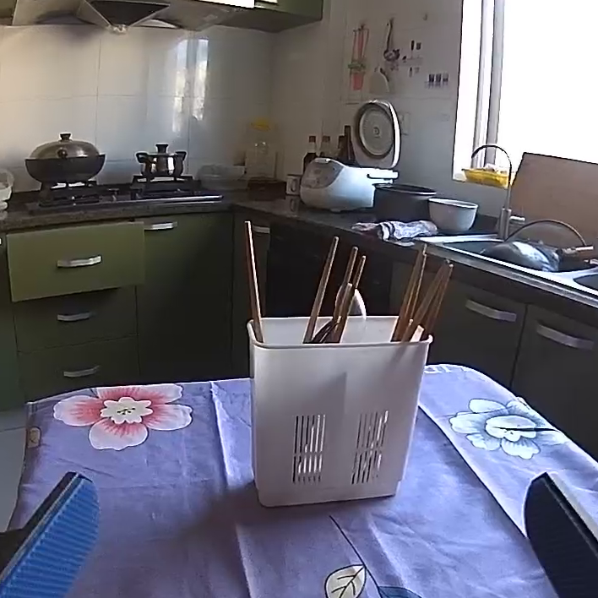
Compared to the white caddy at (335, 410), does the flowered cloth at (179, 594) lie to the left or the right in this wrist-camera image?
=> Left
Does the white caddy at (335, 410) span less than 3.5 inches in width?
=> No
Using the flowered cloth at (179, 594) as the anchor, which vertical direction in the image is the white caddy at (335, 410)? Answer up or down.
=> Up
